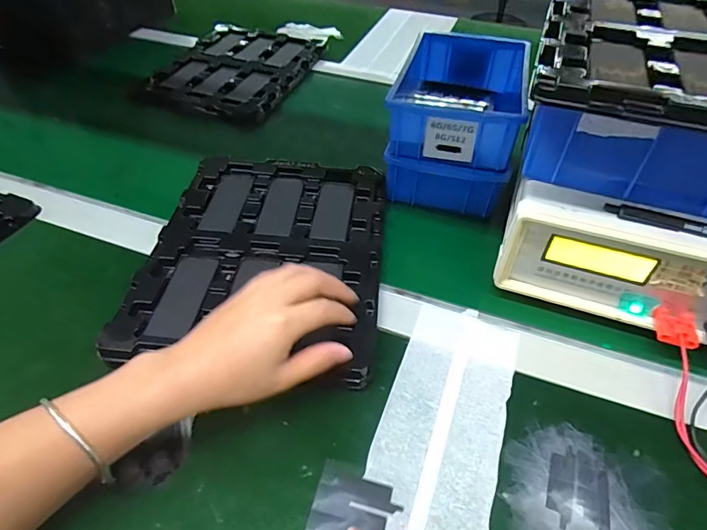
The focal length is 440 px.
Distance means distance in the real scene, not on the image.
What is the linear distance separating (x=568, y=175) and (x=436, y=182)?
151mm

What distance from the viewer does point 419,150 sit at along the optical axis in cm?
45.9

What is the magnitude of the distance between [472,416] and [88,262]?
413 mm

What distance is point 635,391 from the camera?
350 millimetres

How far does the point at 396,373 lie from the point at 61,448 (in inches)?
9.08

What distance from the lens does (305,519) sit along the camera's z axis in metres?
0.290

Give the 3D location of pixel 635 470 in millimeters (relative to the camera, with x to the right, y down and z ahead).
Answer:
(198, 144, 313)

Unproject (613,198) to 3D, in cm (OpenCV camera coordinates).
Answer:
(20.5, -5.2, 35.2)

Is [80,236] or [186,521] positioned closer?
[186,521]

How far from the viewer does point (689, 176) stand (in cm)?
32.8

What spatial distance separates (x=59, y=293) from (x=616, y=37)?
564 mm

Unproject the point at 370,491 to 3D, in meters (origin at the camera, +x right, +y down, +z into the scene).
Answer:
(0.011, 0.154, 0.303)

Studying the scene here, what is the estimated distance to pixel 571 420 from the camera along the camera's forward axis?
0.338 m

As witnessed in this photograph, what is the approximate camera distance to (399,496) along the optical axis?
0.301 m

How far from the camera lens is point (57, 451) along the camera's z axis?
0.810 feet

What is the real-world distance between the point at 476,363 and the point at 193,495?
234 millimetres

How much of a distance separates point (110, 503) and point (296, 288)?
188mm

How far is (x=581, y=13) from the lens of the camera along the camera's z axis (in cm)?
38.1

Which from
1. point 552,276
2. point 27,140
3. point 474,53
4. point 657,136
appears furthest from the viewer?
point 27,140

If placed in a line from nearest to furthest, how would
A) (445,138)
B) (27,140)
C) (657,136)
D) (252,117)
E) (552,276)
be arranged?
1. (657,136)
2. (552,276)
3. (445,138)
4. (252,117)
5. (27,140)

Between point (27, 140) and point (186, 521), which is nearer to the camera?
point (186, 521)

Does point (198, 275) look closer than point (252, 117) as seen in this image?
Yes

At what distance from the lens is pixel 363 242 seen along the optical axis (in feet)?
1.441
